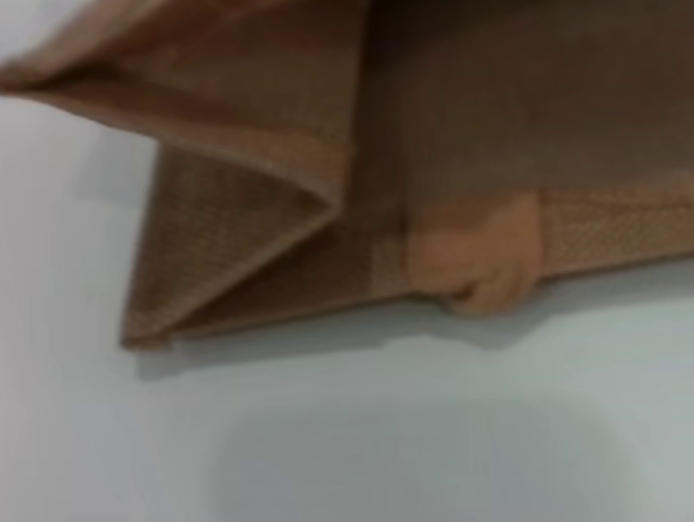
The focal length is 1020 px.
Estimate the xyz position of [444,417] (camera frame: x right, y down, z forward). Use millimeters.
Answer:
(25, 40, 259)

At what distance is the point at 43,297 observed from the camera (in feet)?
1.024

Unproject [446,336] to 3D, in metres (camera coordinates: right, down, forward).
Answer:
(0.027, 0.020, 0.276)

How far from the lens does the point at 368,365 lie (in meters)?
0.274

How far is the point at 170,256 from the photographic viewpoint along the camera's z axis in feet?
0.936

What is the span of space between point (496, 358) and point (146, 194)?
133mm

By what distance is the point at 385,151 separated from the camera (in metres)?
0.306

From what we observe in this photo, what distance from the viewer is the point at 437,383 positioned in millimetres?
266

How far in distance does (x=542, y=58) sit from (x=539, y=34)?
12 mm

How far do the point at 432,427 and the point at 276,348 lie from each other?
0.168ft

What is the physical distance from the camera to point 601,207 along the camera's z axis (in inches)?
10.87

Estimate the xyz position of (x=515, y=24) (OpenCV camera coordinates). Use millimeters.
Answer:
(55, -77, 336)

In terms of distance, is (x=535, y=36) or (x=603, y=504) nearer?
(x=603, y=504)

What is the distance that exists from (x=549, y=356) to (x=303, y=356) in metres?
0.066

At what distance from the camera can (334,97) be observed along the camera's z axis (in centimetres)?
28.7

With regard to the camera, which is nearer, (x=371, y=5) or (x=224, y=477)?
(x=224, y=477)

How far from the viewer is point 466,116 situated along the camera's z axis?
31.0 cm

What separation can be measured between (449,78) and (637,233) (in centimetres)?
8.5

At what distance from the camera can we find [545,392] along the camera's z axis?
10.21 inches

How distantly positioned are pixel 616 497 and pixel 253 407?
9.5 cm
